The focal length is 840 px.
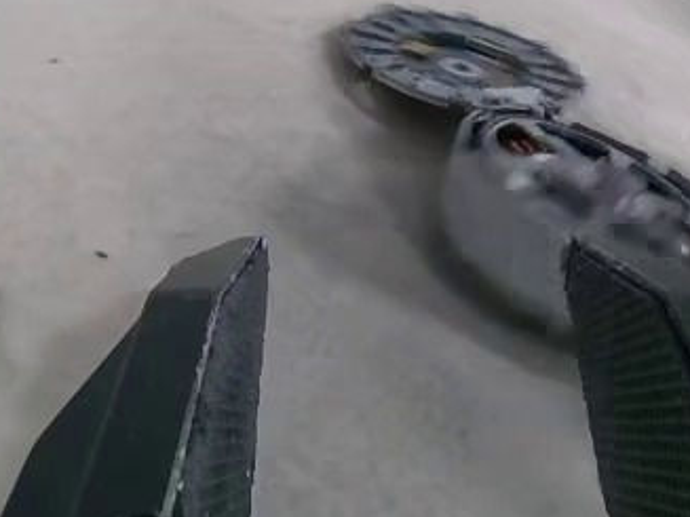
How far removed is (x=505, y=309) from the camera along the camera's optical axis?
223 millimetres

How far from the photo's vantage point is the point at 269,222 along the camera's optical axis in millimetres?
208

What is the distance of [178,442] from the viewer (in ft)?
0.219

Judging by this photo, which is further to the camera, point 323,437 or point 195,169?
point 195,169

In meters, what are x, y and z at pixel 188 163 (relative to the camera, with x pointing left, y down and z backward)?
(0.040, -0.025, -0.211)

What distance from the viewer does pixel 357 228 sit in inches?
8.68

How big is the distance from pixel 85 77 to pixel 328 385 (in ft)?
0.357

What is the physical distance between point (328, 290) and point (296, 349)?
2.3 centimetres

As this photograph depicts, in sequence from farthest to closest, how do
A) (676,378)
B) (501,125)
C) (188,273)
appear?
(501,125), (188,273), (676,378)

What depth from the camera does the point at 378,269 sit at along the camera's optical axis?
212mm

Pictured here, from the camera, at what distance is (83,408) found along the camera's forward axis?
2.80 inches

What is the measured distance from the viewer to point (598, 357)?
0.100 meters

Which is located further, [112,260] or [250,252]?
[112,260]

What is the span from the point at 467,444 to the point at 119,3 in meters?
0.167

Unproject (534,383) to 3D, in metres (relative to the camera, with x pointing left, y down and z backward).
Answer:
(-0.046, 0.030, -0.205)

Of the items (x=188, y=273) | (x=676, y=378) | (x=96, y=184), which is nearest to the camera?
(x=676, y=378)

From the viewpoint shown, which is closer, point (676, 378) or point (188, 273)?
point (676, 378)

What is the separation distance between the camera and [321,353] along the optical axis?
0.183 m

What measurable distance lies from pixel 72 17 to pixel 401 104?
10.8cm

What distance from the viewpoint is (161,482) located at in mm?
64

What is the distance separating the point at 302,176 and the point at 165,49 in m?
0.060

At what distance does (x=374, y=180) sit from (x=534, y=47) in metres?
0.143

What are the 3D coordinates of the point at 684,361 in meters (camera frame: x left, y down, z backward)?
(-0.030, 0.009, -0.073)
